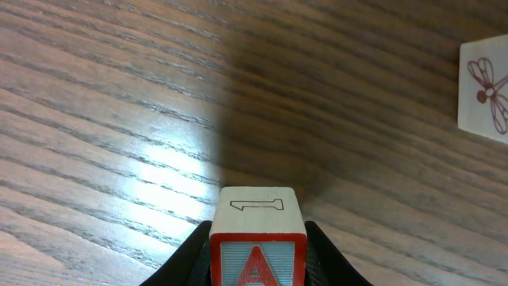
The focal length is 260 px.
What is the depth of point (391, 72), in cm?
9.4
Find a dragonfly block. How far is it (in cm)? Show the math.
Position in the image: (486, 83)
Endpoints: (482, 39), (482, 136)
Span in the image = 136 - 39 = 97 px
Actual span ≈ 3.1 cm
Distance from the camera = focal length * actual span / span in the image = 260 * 3.1 / 97 = 8.3 cm
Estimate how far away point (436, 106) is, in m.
0.097
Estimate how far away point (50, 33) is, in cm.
8.8
